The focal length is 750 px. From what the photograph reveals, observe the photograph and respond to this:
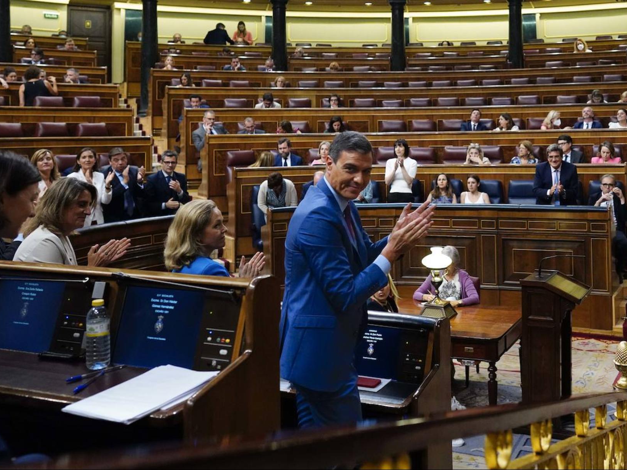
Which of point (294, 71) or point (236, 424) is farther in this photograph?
point (294, 71)

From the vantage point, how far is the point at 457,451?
3448mm

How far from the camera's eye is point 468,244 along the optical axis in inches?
231

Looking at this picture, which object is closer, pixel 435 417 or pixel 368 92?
pixel 435 417

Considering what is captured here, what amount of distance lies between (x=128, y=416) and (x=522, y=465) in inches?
31.0

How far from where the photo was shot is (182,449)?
81cm

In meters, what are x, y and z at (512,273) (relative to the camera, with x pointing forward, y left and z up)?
(5.75, -1.51, -0.29)

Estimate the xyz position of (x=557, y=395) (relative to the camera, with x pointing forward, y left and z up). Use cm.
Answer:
(368, -119, -78)

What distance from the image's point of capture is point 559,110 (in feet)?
29.4

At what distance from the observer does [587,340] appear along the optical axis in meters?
5.37

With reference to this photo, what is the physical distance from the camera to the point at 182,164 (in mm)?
8753

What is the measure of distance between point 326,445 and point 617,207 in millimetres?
5838

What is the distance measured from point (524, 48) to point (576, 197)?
9710 mm

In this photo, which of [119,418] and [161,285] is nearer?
[119,418]

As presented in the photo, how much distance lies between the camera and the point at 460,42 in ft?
56.3

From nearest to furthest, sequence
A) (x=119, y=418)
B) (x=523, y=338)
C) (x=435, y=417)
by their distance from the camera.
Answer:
1. (x=435, y=417)
2. (x=119, y=418)
3. (x=523, y=338)

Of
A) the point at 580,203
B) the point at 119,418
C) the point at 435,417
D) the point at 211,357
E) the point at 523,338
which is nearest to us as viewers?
the point at 435,417

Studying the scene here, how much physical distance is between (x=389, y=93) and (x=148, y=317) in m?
9.09

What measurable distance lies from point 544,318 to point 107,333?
2426mm

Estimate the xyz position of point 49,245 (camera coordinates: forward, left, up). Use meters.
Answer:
(2.55, 0.91, -0.04)

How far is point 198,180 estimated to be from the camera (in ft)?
29.1

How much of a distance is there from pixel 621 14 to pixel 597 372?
1407cm

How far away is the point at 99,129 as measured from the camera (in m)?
7.75
